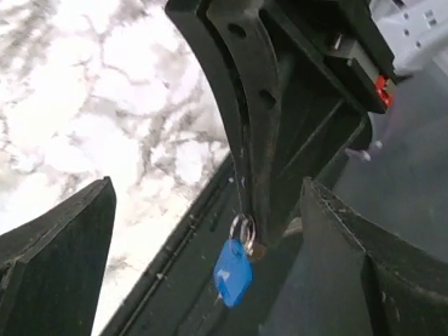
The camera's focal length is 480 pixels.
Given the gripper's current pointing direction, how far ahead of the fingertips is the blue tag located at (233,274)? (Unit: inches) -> about 0.3 in
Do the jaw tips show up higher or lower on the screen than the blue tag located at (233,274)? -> higher
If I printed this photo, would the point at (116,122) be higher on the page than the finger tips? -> yes
